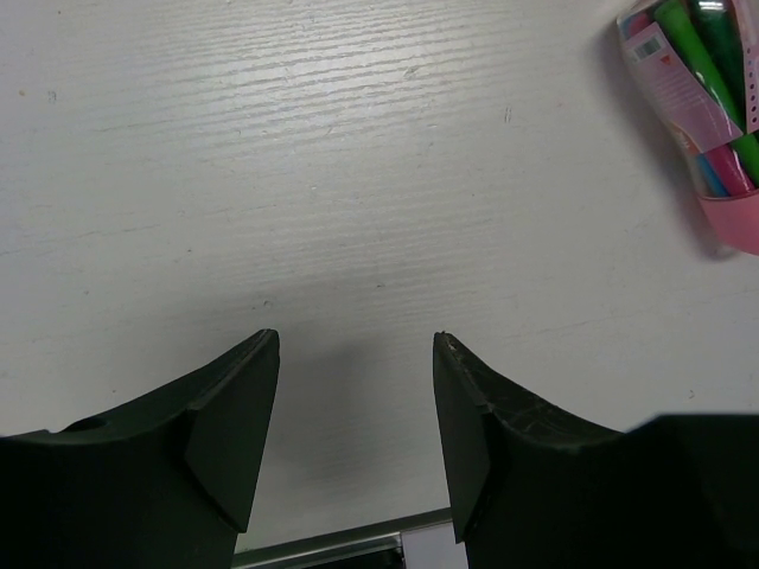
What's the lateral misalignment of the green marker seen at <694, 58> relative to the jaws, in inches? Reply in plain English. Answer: The lateral move that lines the hand up with the green marker seen at <694, 58> is 5.2 in right.
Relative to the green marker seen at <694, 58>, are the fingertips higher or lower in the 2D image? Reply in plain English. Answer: In the 2D image, the fingertips appear lower than the green marker seen at <694, 58>.
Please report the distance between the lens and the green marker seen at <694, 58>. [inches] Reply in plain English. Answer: The distance from the camera to the green marker seen at <694, 58> is 7.1 in.
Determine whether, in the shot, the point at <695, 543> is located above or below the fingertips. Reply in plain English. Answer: The point at <695, 543> appears below the fingertips in the shot.
